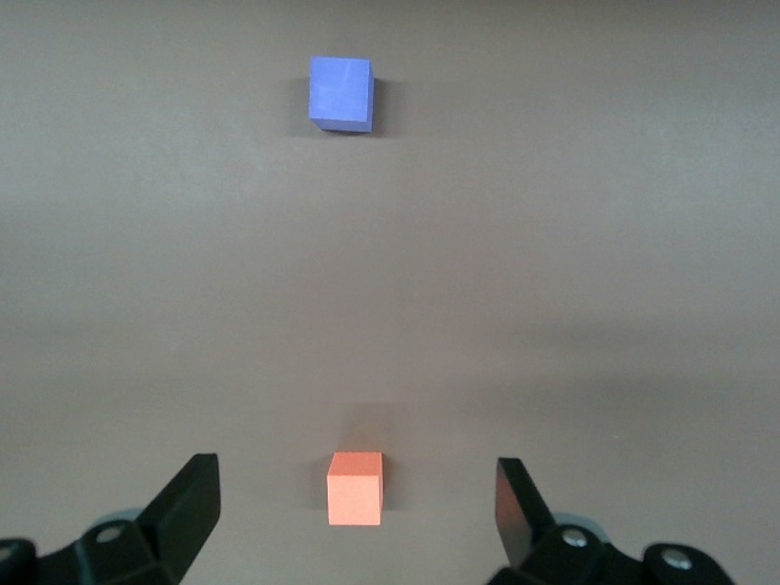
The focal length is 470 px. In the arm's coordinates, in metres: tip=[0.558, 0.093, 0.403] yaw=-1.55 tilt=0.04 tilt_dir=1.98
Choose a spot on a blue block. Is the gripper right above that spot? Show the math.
Blue block: pixel (339, 82)
Where the gripper would land: (394, 299)
Offset right in the image: about -0.050 m
Offset up in the image: about 0.231 m
Image right, in the arm's axes = (cos(yaw), sin(yaw)) = (cos(-1.55), sin(-1.55)) = (0.021, -1.000)
Image up, in the arm's axes = (-sin(yaw), cos(yaw)) = (1.000, 0.021)
Move = offset right * image right + offset up * image up = -0.050 * (0.021, -1.000) + 0.231 * (1.000, 0.021) = (0.230, 0.055) m
Goal = tip + move = (0.558, 0.093) + (0.230, 0.055) = (0.788, 0.148) m
Length of the move = sqrt(0.230^2 + 0.055^2) = 0.236 m
Lined up (within 0.02 m)? 0.236 >= 0.02, so no
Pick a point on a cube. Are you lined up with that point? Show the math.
Cube: pixel (356, 472)
Where the gripper would land: (394, 299)
Offset right in the image: about -0.047 m
Offset up in the image: about -0.201 m
Image right, in the arm's axes = (cos(yaw), sin(yaw)) = (cos(-1.55), sin(-1.55)) = (0.021, -1.000)
Image up, in the arm's axes = (-sin(yaw), cos(yaw)) = (1.000, 0.021)
Move = offset right * image right + offset up * image up = -0.047 * (0.021, -1.000) + (-0.201) * (1.000, 0.021) = (-0.202, 0.043) m
Goal = tip + move = (0.558, 0.093) + (-0.202, 0.043) = (0.356, 0.136) m
Length of the move = sqrt((-0.202)^2 + 0.043^2) = 0.207 m
Lined up (within 0.02 m)? 0.207 >= 0.02, so no
